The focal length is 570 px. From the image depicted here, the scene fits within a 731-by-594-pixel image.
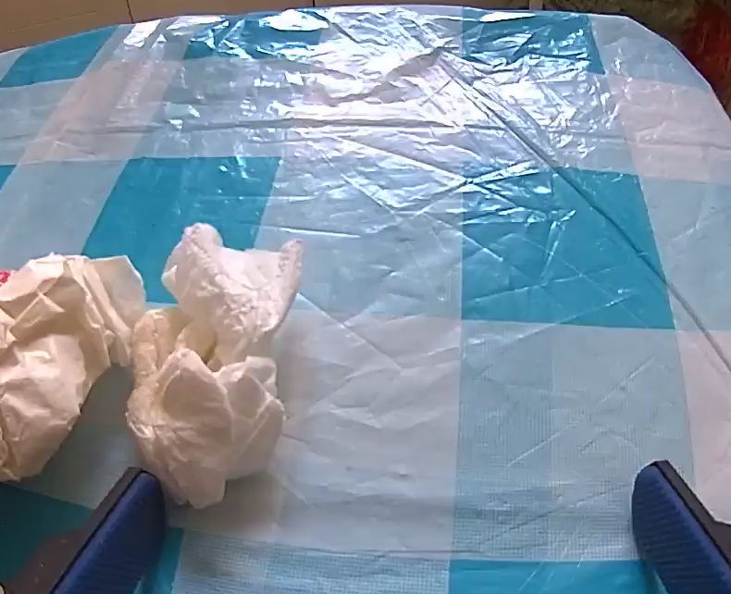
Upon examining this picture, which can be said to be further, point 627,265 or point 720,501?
point 627,265

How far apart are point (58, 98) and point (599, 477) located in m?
0.24

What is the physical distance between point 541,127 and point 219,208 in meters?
0.10

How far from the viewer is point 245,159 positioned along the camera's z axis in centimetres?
17.3

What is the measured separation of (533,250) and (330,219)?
2.18 inches

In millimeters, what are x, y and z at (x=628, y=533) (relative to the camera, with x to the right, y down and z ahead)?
(53, 48, 100)

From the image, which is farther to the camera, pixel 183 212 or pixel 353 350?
pixel 183 212

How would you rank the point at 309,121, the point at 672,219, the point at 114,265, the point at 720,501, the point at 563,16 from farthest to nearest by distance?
the point at 563,16 > the point at 309,121 > the point at 672,219 > the point at 114,265 > the point at 720,501

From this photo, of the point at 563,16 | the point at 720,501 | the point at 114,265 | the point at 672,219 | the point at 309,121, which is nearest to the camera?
the point at 720,501

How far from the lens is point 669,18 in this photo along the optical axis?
655 mm

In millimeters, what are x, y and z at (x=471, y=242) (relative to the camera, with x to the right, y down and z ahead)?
(28, -14, 147)

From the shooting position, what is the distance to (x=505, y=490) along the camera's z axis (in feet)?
0.36

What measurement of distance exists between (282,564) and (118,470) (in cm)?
4.4

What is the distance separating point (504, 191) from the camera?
0.16 meters

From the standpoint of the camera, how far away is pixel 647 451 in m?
0.11

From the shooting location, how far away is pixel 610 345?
126 mm

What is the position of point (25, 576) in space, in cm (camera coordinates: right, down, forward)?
(-5.5, 4.4, 7.1)

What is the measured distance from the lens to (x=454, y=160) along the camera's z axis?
0.544ft

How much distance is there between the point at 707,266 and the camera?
5.40 inches

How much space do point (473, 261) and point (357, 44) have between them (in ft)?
0.37

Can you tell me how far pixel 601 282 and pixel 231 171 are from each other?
4.44 inches

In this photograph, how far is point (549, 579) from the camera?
0.318 feet

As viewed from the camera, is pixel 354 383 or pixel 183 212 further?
pixel 183 212
